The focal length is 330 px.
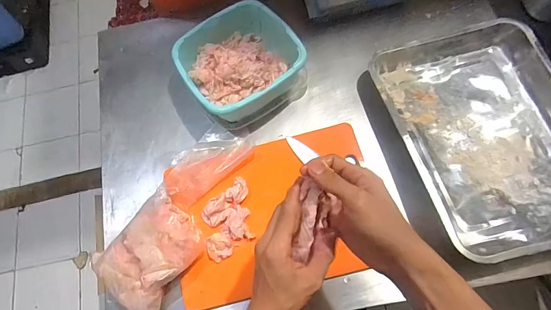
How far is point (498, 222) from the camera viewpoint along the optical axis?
55.4 centimetres

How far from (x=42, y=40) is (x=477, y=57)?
6.849 feet

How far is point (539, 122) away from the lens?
0.619m

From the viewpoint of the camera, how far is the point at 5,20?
1571mm

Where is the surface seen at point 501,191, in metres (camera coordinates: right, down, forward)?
(0.366, 0.060, 0.581)

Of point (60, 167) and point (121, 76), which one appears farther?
point (60, 167)

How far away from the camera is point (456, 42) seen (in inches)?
25.39

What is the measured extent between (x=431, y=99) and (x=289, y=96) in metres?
0.259

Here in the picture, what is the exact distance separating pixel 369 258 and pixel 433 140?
343 mm

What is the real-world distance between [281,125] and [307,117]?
52mm

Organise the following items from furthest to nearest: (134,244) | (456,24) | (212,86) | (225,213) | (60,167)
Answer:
(60,167), (456,24), (212,86), (225,213), (134,244)

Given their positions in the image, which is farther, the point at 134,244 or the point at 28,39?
the point at 28,39

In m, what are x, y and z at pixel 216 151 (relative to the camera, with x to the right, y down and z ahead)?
(-0.106, -0.006, 0.583)

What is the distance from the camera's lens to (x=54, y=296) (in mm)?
1330

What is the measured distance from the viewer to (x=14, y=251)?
1.430m

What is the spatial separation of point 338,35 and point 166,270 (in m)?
0.588

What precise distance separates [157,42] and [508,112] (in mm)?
697

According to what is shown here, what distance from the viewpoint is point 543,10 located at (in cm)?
67.8

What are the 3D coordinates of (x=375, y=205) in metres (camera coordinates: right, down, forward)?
(0.095, 0.048, 0.329)

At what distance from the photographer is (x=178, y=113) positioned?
659 mm

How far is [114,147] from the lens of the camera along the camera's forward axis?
62.6 centimetres

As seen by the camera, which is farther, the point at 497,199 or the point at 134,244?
the point at 497,199

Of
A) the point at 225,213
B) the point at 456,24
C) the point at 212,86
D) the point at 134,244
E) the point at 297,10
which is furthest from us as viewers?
the point at 297,10
